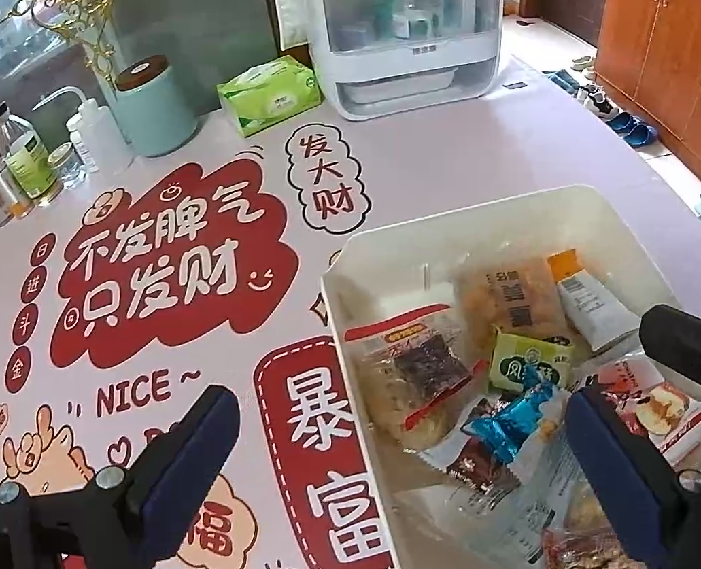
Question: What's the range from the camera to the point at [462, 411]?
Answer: Around 26.3 centimeters.

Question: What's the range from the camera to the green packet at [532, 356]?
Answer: Around 26.9 centimeters.

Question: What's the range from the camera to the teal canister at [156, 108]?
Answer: Around 52.4 centimeters.

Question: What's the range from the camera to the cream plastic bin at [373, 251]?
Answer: Around 32.4 centimeters.

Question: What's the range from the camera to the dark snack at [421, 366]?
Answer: Around 27.8 centimeters.

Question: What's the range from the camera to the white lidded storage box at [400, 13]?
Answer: Around 43.8 centimeters.

